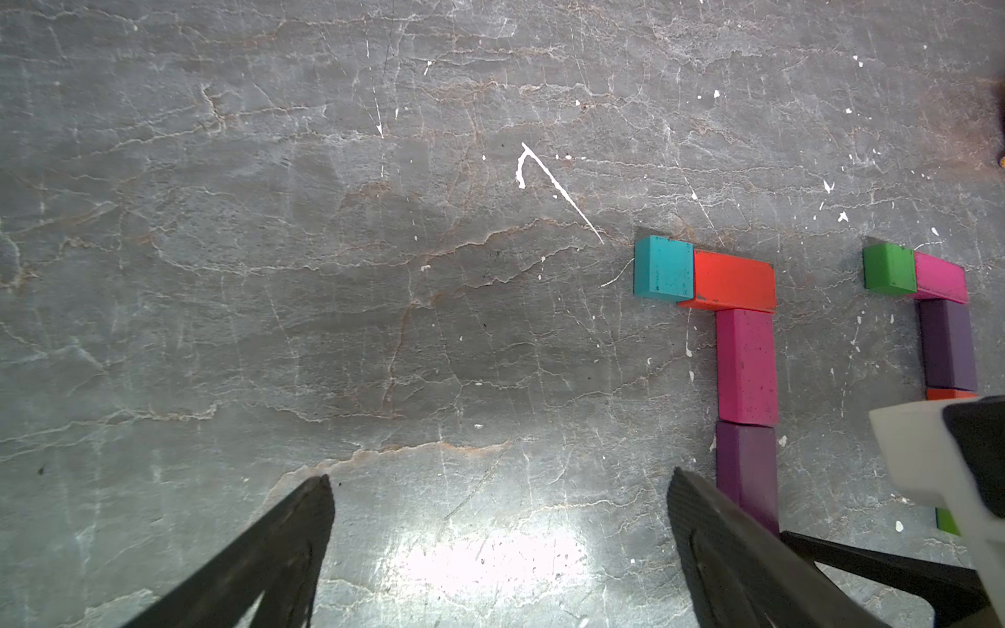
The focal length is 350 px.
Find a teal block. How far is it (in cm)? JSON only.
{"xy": [665, 258], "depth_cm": 19.5}
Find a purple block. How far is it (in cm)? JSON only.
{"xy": [745, 443], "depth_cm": 19.5}
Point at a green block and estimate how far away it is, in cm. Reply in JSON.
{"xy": [888, 260], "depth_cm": 25.0}
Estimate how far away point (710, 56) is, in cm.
24.8
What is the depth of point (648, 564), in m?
0.18
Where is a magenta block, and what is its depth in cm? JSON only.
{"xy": [745, 336], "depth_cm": 20.4}
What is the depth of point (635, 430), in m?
0.19
